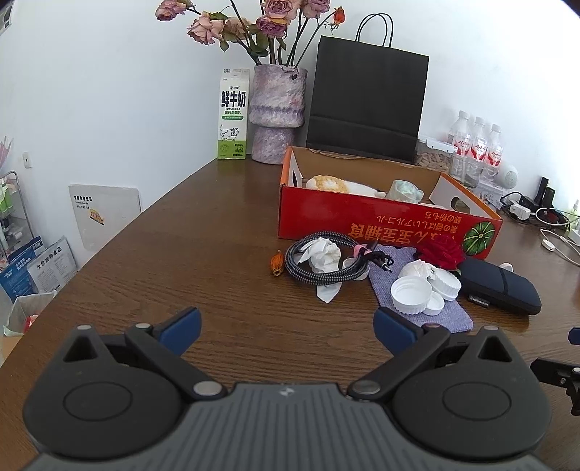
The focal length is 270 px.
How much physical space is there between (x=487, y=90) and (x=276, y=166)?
659mm

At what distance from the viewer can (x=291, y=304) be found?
0.806 feet

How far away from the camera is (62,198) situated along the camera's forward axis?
3.010 feet

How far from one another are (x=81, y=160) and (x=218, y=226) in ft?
2.98

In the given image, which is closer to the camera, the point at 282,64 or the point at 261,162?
the point at 282,64

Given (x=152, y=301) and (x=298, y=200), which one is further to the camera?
(x=298, y=200)

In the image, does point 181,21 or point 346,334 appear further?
point 181,21

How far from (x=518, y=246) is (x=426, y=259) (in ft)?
1.08

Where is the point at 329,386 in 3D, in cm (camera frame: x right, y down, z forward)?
(1.0, 3.5, 5.9)

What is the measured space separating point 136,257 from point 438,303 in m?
0.34

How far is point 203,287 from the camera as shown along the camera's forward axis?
0.25 metres

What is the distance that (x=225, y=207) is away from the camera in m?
0.41

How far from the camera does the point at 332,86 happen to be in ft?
1.73

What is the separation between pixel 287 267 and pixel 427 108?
0.63 meters

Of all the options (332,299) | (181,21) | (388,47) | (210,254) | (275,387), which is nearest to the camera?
(275,387)

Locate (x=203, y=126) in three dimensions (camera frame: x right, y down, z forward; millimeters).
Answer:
(-246, -338, 713)

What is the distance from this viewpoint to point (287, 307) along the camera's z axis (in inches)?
9.56

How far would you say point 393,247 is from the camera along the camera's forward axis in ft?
1.08

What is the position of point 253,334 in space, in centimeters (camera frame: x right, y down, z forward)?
(-2.8, 7.5, 21.2)

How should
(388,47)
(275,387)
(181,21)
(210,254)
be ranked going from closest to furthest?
(275,387) < (210,254) < (388,47) < (181,21)

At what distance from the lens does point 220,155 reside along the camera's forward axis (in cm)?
64.5

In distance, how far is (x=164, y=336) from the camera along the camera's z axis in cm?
9.7

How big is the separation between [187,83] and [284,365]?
774 mm
